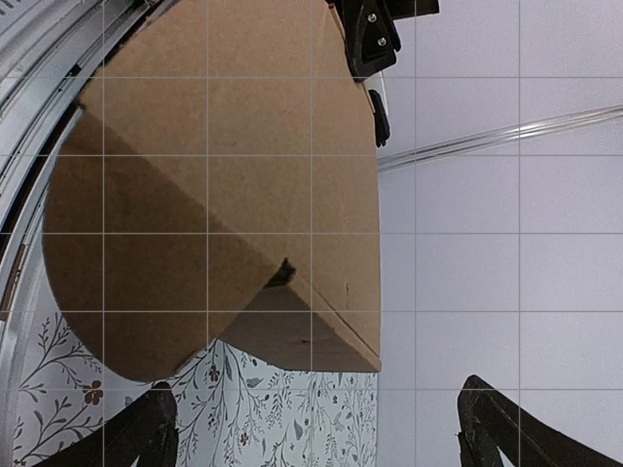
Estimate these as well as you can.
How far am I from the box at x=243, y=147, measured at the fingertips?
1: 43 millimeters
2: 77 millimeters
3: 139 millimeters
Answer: 2
